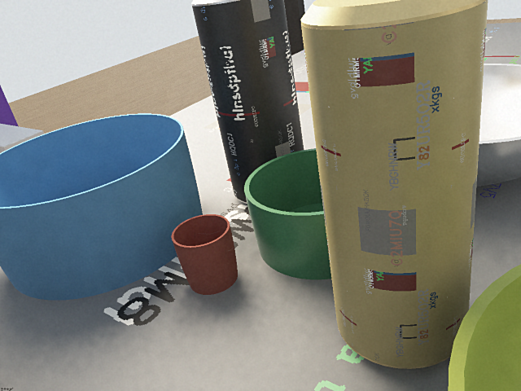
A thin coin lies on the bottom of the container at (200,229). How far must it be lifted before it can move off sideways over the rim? 1 inch.
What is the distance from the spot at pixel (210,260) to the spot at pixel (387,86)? 5 inches.
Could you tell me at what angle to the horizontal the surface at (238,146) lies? 90°.
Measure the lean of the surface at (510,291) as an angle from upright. 1°.
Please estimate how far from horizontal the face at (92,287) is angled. 85°.
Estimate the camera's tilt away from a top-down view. 62°.
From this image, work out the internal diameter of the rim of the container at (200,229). 1 inch.
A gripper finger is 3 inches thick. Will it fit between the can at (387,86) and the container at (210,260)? No.
